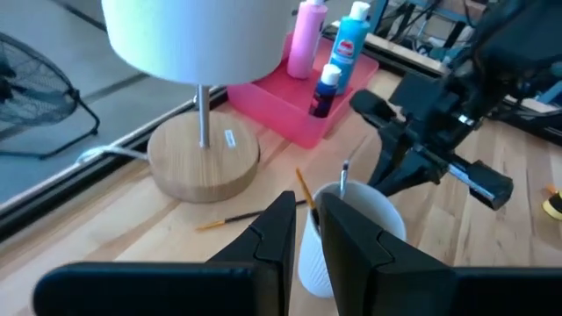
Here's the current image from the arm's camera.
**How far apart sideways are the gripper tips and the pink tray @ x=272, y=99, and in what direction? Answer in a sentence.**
The lateral offset of the pink tray @ x=272, y=99 from the gripper fingertips is 2.6 centimeters to the left.

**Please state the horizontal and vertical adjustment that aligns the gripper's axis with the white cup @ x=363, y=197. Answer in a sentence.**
The gripper should go 6.5 centimeters to the right and 6.8 centimeters down.

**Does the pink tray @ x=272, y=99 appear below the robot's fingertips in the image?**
No.

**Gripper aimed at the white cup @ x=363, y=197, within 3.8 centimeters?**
No.

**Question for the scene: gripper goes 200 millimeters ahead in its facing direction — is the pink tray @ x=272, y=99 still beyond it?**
Yes.

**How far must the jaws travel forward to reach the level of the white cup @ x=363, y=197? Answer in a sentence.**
Depth-wise, along the approach, the white cup @ x=363, y=197 lies in front of the fingers by 14.2 centimeters.

